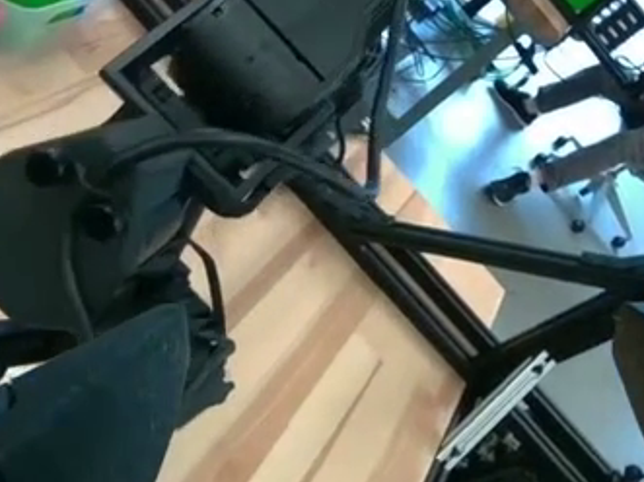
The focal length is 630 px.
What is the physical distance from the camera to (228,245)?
593mm

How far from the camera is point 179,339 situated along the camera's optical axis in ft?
0.339

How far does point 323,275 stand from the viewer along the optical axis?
2.128 feet

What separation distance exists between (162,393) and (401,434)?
21.47 inches

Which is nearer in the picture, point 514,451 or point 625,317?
point 625,317

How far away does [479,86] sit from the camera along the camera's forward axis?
10.621 feet

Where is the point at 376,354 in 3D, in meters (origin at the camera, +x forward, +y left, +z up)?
(0.638, -0.056, -0.114)

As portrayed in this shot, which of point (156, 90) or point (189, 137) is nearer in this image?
point (189, 137)

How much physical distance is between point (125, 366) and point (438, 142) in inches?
105.81

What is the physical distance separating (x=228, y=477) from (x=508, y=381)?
30.3 centimetres

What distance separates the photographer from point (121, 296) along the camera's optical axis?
29.3 centimetres

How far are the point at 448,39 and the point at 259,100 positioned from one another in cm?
276.9

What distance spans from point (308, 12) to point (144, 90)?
0.078 m

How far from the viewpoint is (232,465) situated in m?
0.489

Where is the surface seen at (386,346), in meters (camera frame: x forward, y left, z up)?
(0.653, -0.067, -0.109)

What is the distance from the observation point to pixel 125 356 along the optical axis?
0.085 metres

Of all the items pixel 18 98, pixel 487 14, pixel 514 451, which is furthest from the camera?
pixel 487 14

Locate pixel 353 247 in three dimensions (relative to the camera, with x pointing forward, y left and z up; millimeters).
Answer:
(686, -34, -7)

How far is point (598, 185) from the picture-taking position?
3341mm

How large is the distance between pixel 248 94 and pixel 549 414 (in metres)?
0.605

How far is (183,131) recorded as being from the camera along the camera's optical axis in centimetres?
24.1

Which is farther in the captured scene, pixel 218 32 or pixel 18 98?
pixel 18 98

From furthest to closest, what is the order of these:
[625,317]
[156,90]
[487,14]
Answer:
[487,14]
[156,90]
[625,317]
